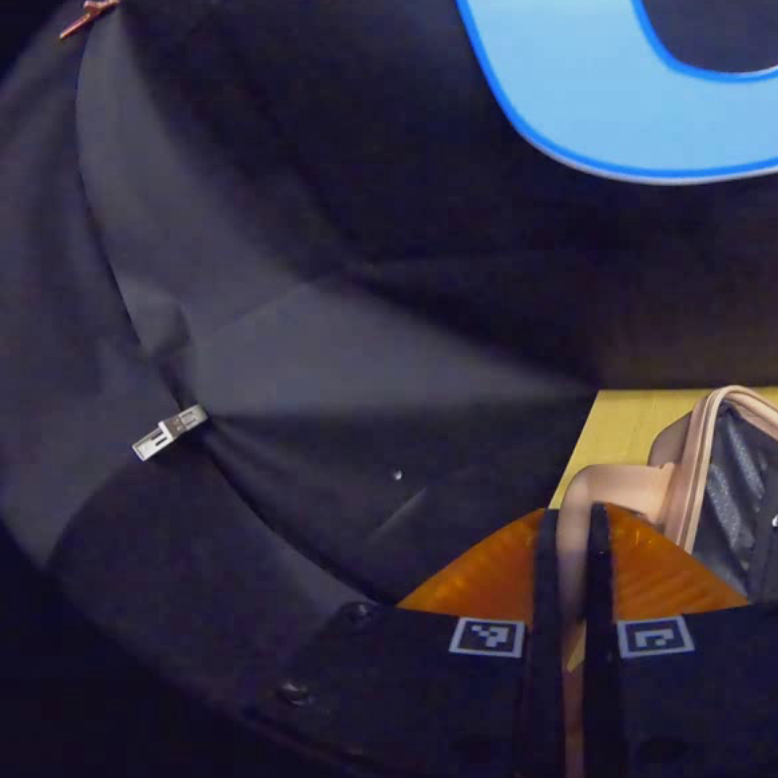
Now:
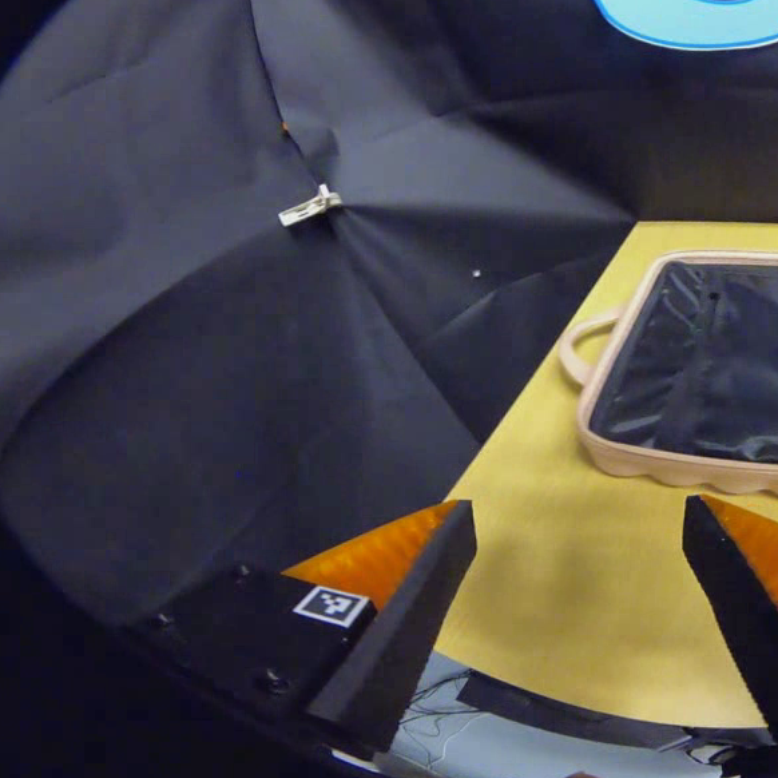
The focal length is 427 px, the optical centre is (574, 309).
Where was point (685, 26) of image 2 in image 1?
[665, 132]
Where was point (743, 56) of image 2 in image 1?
[770, 185]
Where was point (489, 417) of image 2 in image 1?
hidden
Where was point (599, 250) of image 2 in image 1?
[555, 431]
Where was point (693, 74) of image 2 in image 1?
[671, 216]
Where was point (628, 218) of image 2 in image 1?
[586, 390]
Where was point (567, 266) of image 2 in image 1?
[515, 452]
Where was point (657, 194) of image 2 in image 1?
[621, 356]
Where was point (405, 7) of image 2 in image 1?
[237, 118]
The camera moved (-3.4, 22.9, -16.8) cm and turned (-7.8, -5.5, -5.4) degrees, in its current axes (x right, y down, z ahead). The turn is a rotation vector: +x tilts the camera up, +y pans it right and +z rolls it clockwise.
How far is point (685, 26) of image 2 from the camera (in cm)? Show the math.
Match in image 1: (665, 132)
Lens distortion: too large to triangulate
Depth by eye ≈ 39.8 cm
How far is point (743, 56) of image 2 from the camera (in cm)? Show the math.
Match in image 1: (770, 185)
Lens distortion: too large to triangulate
Depth by eye ≈ 41.0 cm
